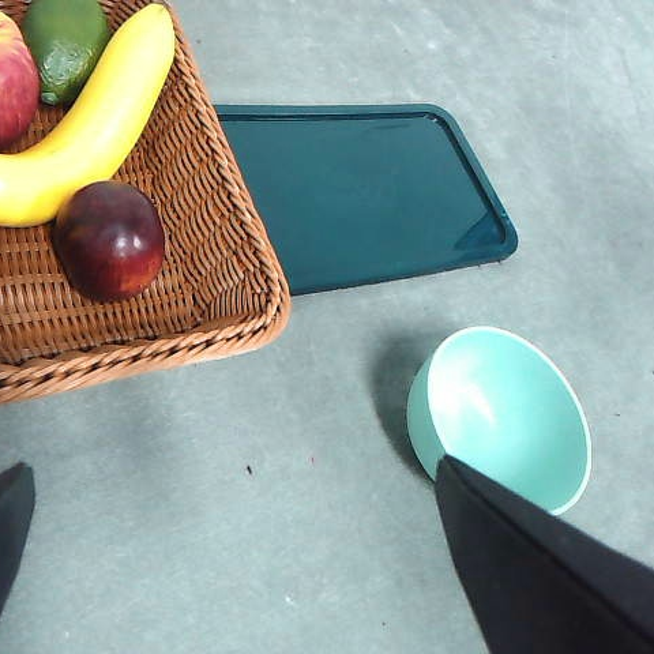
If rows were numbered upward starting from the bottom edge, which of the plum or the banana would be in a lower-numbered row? the plum
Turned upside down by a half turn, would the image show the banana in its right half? yes
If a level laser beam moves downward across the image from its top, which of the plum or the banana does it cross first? the banana
